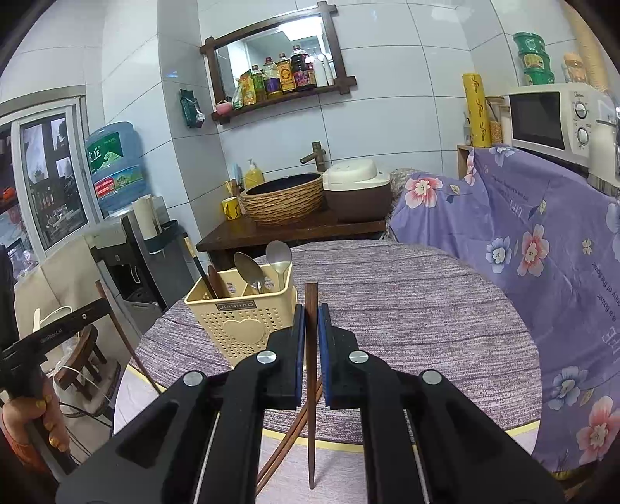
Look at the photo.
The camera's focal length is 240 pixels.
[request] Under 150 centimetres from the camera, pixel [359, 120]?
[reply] yep
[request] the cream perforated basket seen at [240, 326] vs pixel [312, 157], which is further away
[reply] pixel [312, 157]
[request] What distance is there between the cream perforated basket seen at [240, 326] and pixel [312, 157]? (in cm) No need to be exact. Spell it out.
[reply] ninety-five centimetres
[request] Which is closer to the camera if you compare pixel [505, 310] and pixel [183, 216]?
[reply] pixel [505, 310]
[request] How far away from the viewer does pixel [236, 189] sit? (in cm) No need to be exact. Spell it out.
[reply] one hundred twenty-three centimetres
